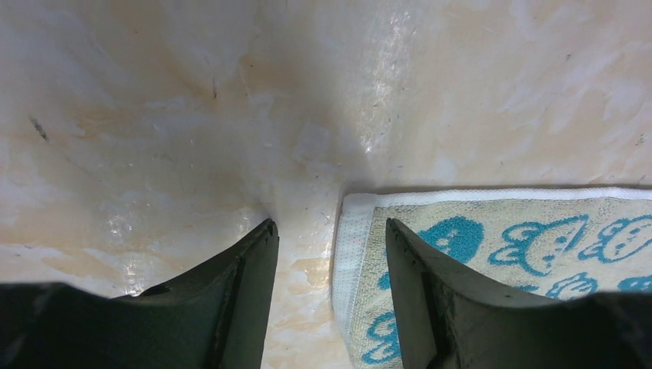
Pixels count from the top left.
1. What is the depth value of the spot at pixel (198, 45) in cm? Answer in a sentence.
I'd say 10.1 cm.
2. What is the depth value of the spot at pixel (197, 231) in cm? Answer in a sentence.
I'd say 14.4 cm.
3. What is the depth value of the spot at pixel (474, 88) in cm? Answer in a sentence.
I'd say 13.1 cm.
4. What is the depth value of the spot at pixel (324, 64) in cm? Answer in a sentence.
I'd say 11.2 cm.
5. What is the depth value of the spot at pixel (609, 197) in cm? Answer in a sentence.
I'd say 19.5 cm.
6. What is the depth value of the spot at pixel (251, 111) in cm? Answer in a sentence.
I'd say 11.7 cm.
7. How far is the spot at pixel (609, 302) from where the picture was taken in cm? Tell me briefly.
Roughly 3.4 cm from the viewpoint.
8. need distance the spot at pixel (251, 111) to the spot at pixel (198, 45)
(in cm) Tell me briefly.
Around 2.6 cm.
